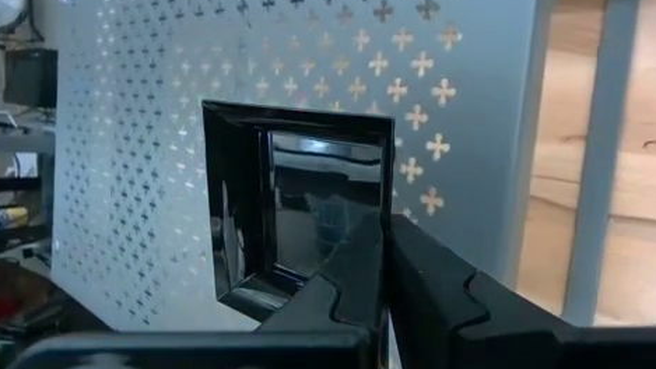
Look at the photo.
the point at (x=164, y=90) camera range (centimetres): 23.0
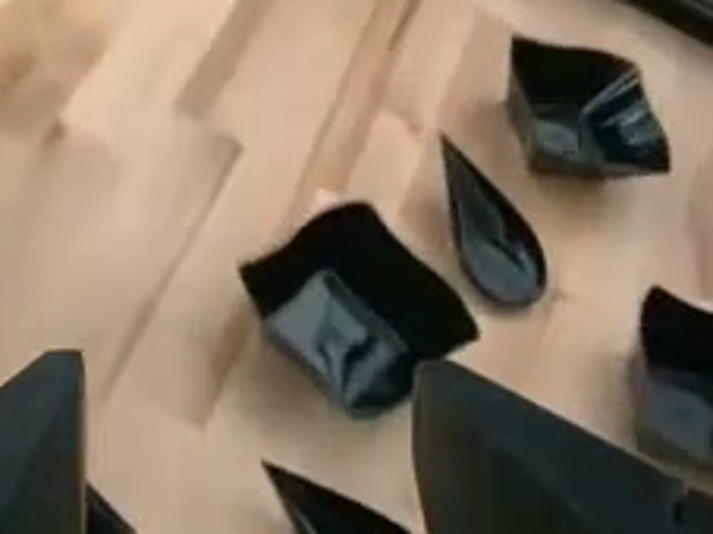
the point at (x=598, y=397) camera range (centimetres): 53.0
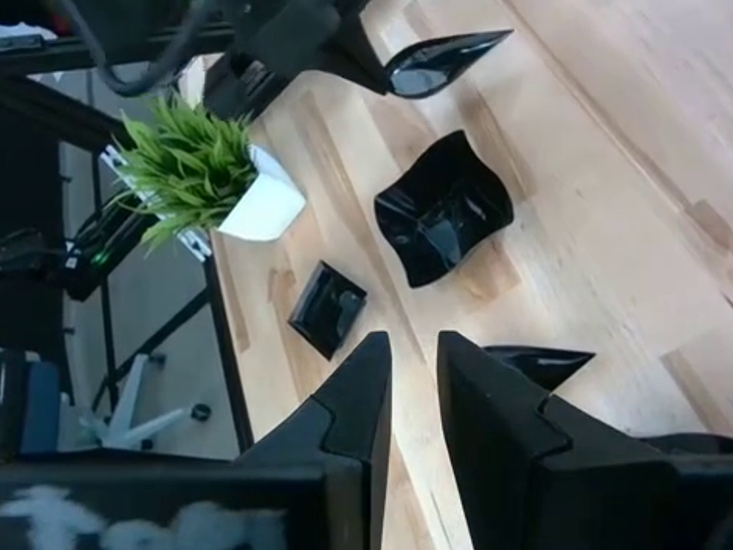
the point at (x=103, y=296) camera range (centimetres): 254.2
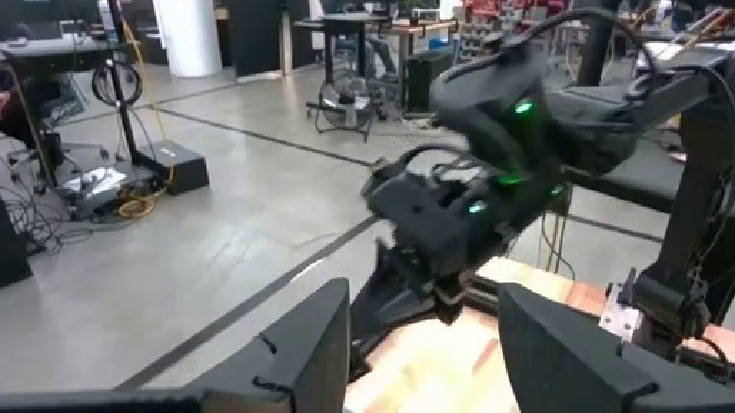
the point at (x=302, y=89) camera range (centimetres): 597.6
